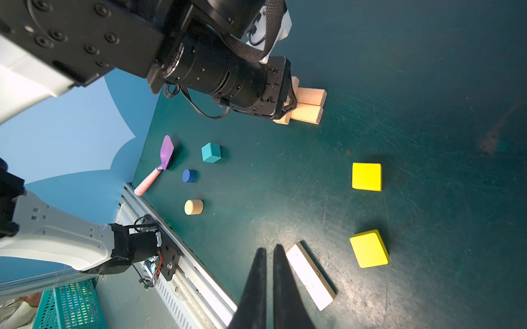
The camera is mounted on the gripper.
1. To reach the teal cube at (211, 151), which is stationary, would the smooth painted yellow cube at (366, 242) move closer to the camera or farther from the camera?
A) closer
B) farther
B) farther
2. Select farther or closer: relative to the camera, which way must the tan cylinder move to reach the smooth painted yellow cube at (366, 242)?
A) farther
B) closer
B) closer
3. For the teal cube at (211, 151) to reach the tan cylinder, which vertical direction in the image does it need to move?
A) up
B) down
B) down
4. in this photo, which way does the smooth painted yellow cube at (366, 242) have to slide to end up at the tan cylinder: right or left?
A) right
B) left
B) left
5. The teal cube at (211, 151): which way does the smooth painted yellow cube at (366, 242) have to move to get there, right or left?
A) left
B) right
A) left
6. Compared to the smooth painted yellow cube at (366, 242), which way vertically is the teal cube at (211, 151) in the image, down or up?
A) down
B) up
B) up
